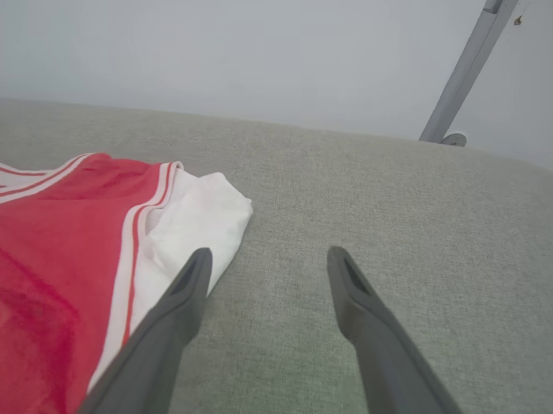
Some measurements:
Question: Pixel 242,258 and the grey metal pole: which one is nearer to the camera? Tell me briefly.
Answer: The closer one is pixel 242,258.

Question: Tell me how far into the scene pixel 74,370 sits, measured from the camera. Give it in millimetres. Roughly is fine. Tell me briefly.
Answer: 122 mm, roughly.

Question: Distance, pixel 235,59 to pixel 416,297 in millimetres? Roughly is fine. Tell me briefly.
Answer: Around 395 mm, point to point.

